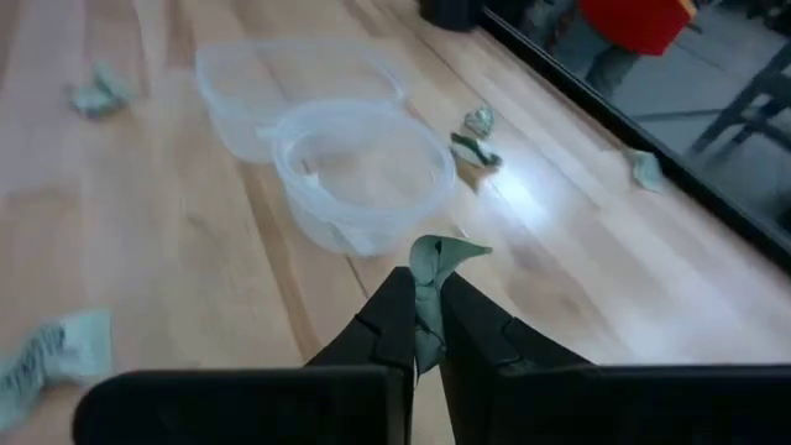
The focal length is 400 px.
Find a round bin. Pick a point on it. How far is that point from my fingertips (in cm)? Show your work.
Where the fingertips would meet: at (432, 289), depth ≈ 10.9 cm
Round bin: at (366, 167), depth ≈ 30.9 cm
Ahead = object depth - fingertip depth = 30.9 - 10.9 = 20.0 cm
Right of the fingertips ≈ -3.1 cm
Down from the fingertips ≈ -5.9 cm
Distance = sqrt(ahead^2 + right^2 + down^2) = sqrt(20.0^2 + (-3.1)^2 + (-5.9)^2) = 21.1 cm
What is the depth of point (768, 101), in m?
2.330
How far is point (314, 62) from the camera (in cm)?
40.2
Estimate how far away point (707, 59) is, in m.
3.805
